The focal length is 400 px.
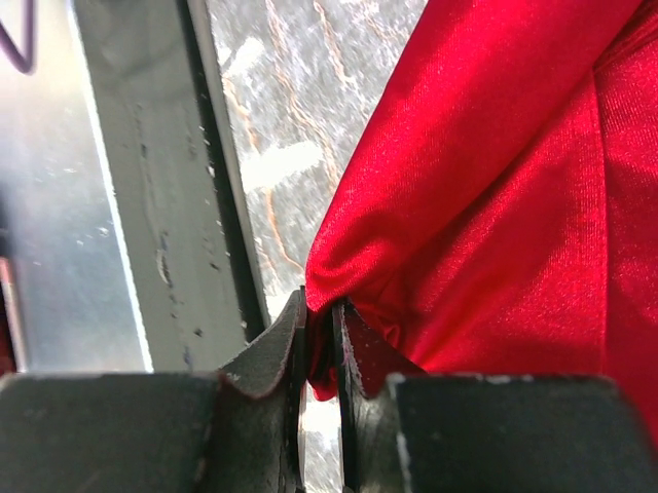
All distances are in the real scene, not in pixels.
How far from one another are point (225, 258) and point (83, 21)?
0.21 metres

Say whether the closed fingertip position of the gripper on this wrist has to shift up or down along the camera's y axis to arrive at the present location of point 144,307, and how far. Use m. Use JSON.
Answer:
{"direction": "down", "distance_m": 0.023}

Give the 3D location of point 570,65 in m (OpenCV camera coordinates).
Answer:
(0.064, -0.048, 0.105)

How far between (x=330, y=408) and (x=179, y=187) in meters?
0.16

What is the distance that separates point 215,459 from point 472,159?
0.340ft

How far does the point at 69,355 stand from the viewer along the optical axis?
413 mm

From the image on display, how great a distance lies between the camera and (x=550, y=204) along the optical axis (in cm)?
11.9

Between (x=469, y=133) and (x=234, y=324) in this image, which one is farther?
(x=234, y=324)

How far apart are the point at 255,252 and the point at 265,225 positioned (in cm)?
1.8

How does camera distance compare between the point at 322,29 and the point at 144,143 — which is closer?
the point at 322,29

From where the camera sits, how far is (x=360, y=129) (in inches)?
6.57

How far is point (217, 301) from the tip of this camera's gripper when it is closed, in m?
0.12

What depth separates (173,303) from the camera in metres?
0.27

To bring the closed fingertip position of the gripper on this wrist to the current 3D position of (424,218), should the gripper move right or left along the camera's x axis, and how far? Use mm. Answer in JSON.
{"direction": "right", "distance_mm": 32}

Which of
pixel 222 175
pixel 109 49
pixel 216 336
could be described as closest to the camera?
pixel 222 175

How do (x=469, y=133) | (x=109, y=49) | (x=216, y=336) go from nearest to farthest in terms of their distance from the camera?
(x=469, y=133), (x=216, y=336), (x=109, y=49)

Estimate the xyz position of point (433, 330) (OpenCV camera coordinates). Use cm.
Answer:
(3.7, 2.9, 14.0)

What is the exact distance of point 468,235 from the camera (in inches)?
5.04

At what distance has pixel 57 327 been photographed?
1.383ft

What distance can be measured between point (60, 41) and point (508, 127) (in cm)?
36.3

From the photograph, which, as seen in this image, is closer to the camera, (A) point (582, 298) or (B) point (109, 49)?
(A) point (582, 298)

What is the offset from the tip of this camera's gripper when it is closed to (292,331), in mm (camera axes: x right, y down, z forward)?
(-7, 1, -44)

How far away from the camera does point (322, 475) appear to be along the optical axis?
0.21 meters

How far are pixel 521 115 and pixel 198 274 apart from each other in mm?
201

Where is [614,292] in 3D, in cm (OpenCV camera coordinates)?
(8.2, 1.3, 11.3)

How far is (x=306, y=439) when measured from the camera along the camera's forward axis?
21.6 cm

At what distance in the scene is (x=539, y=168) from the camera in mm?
117
